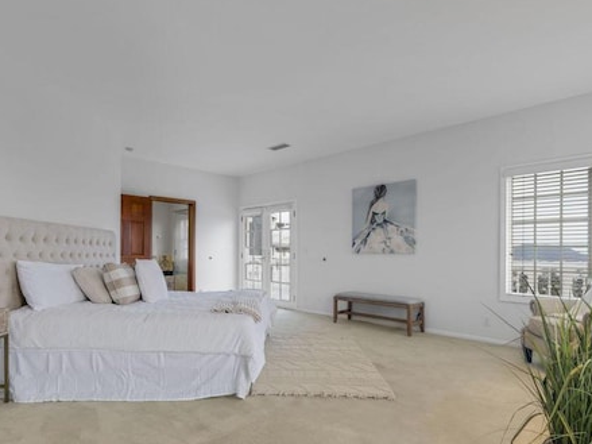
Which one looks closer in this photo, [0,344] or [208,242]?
[0,344]

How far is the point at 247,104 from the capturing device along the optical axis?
406 centimetres

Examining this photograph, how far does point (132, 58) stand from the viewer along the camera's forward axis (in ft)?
10.1

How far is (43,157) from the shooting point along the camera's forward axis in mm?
3476

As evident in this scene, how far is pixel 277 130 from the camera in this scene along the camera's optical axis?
16.1 feet

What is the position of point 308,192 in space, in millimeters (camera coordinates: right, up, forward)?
(194, 511, 6518)

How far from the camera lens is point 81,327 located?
102 inches

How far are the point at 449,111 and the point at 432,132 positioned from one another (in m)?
0.70

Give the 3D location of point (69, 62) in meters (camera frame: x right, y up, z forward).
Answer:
(-1.96, 1.37, 3.11)

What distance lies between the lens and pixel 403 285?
522 centimetres

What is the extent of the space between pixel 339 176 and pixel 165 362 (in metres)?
4.27

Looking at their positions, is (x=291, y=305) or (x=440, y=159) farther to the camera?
(x=291, y=305)

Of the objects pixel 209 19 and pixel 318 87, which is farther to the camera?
pixel 318 87

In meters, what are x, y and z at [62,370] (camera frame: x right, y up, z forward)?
(-1.75, -1.11, 2.54)

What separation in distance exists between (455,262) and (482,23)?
287cm

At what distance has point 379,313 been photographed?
5383 millimetres

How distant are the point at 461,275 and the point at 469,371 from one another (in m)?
1.60

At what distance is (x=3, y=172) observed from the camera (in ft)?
9.77

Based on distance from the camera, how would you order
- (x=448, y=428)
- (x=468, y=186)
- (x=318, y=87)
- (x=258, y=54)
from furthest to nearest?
1. (x=468, y=186)
2. (x=318, y=87)
3. (x=258, y=54)
4. (x=448, y=428)

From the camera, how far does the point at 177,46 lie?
293 cm

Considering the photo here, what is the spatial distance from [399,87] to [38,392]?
4.08 metres

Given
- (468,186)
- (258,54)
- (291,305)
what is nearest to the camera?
(258,54)

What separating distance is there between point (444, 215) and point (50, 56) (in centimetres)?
459
